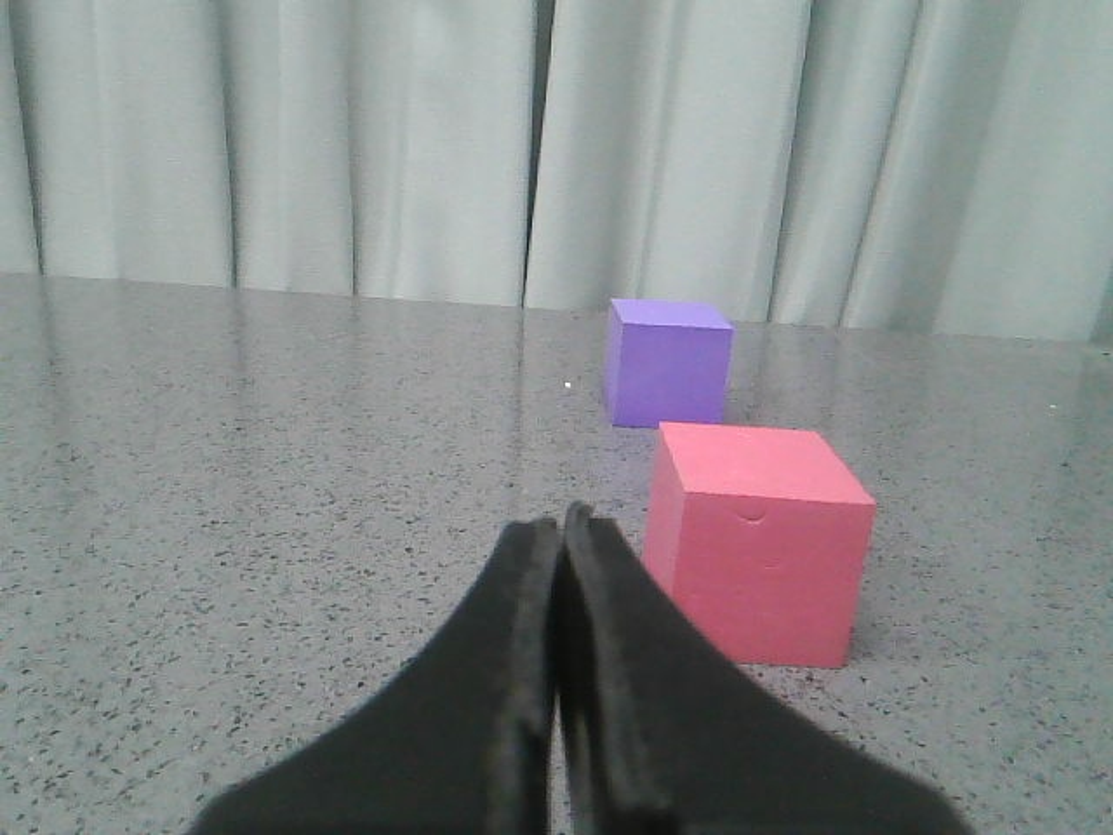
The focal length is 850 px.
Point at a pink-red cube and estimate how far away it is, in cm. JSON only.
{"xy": [759, 526], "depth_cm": 26.2}
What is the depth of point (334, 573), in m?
0.311
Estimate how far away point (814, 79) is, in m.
0.692
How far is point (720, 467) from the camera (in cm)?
27.9
